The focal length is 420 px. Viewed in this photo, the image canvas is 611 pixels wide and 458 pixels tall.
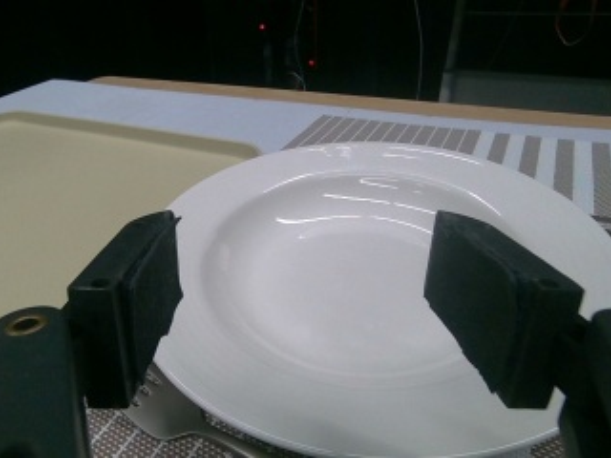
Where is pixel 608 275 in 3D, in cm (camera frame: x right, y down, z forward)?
(12.2, 1.9, 17.8)

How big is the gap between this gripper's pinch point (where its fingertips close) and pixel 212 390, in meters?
0.060

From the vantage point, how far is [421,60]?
1602mm

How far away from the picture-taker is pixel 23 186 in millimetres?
331

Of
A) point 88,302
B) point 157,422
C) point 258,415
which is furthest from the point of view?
point 157,422

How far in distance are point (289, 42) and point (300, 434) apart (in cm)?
196.8

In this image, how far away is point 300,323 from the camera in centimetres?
19.3

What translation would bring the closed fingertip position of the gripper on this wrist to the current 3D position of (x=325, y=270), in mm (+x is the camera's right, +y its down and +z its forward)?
(11, 16, 112)

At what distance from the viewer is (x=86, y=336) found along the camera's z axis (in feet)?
0.220

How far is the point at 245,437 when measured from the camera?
156mm

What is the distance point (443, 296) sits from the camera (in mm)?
96

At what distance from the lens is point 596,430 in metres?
0.065

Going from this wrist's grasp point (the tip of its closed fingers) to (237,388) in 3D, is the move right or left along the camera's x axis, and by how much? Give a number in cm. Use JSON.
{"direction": "left", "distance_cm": 2.2}

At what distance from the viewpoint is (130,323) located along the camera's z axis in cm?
7.0

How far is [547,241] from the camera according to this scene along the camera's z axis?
0.200 m

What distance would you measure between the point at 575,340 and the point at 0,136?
0.539m

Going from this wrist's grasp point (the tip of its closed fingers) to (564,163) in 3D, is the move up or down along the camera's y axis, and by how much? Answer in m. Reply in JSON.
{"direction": "up", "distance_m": 0.054}

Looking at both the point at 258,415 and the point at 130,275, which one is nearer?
the point at 130,275

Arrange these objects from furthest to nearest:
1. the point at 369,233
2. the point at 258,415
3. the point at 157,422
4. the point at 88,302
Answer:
the point at 369,233
the point at 157,422
the point at 258,415
the point at 88,302

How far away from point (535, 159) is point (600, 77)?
139.5 cm

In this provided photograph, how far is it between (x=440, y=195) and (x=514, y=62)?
1518mm

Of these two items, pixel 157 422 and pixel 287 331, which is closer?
pixel 157 422

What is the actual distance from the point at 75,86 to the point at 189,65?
0.868m

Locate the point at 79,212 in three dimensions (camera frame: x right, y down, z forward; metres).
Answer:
(-0.165, -0.012, 0.290)

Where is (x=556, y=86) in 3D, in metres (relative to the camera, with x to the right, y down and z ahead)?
(0.843, -0.480, 1.467)

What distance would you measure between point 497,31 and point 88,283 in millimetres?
1723

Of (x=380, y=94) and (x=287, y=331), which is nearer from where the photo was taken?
(x=287, y=331)
